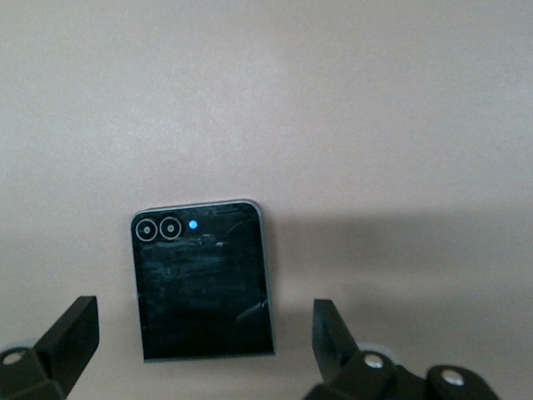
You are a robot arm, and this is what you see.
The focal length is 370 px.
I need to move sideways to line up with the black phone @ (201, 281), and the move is 0.6 cm left.
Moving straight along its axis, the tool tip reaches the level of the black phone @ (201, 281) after 3.4 cm.
